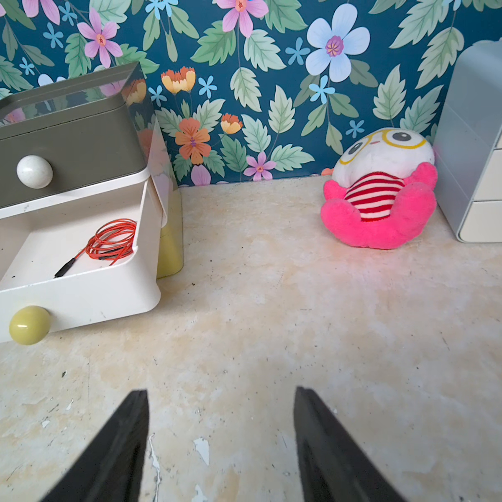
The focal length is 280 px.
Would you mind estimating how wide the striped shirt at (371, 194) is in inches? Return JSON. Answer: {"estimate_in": 2.3}
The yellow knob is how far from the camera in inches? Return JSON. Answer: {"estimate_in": 8.7}
